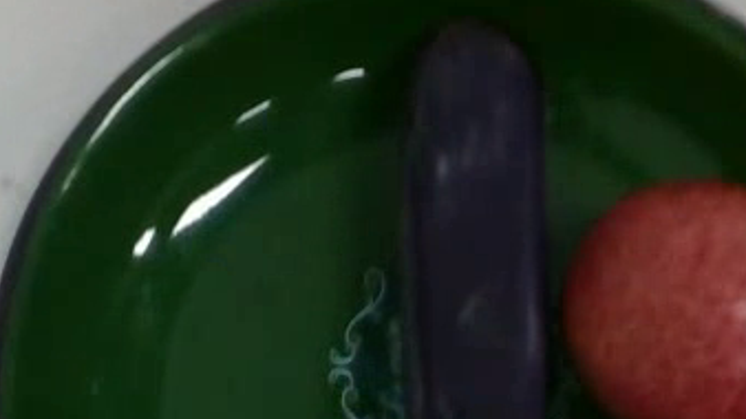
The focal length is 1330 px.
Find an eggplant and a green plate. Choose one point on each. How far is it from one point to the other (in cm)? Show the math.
Eggplant: pixel (477, 395), depth ≈ 30.2 cm
Green plate: pixel (179, 349), depth ≈ 35.1 cm
Gap across the image ≈ 7.4 cm
Depth gap = 35.1 − 30.2 = 4.9 cm
Straight-line distance = √(gap across the image² + depth gap²) = √(7.4² + 4.9²) = 8.9 cm
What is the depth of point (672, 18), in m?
0.33
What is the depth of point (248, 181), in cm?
35.6
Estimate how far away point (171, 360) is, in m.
0.35
